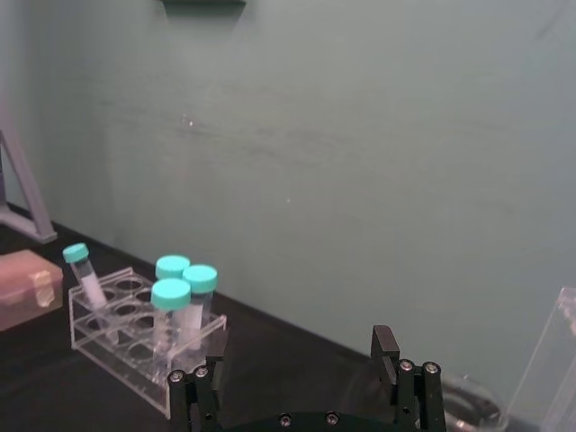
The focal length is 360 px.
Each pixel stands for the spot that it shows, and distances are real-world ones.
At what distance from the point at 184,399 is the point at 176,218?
0.972m

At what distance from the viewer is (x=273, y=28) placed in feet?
2.541

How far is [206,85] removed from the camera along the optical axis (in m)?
0.891

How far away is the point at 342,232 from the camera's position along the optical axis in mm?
821

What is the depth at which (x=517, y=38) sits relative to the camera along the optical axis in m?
0.584

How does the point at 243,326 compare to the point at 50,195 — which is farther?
the point at 50,195

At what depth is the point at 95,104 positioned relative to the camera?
108.2 cm

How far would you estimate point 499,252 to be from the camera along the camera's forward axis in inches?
26.68

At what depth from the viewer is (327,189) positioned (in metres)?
0.812

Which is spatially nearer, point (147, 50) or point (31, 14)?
point (147, 50)

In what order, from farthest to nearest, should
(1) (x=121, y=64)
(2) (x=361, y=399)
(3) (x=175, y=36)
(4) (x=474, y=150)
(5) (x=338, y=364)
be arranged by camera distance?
(1) (x=121, y=64) > (3) (x=175, y=36) > (4) (x=474, y=150) > (5) (x=338, y=364) > (2) (x=361, y=399)

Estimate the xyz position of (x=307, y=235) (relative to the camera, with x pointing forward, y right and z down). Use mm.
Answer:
(866, 51, 45)

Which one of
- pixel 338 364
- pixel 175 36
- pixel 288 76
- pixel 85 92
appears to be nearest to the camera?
pixel 338 364

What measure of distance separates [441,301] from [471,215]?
0.664 feet

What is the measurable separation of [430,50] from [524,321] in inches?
21.78

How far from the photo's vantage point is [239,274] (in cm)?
99.3

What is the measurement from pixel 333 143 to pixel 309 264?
0.992 feet

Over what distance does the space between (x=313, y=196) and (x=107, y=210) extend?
29.79 inches

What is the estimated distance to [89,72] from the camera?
105.9 centimetres

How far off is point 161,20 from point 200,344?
87.0 cm

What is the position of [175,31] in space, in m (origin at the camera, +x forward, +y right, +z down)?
(0.892, -0.281, -0.472)

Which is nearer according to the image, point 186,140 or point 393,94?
point 393,94

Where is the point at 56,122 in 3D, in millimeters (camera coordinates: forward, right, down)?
(1188, -780, -319)
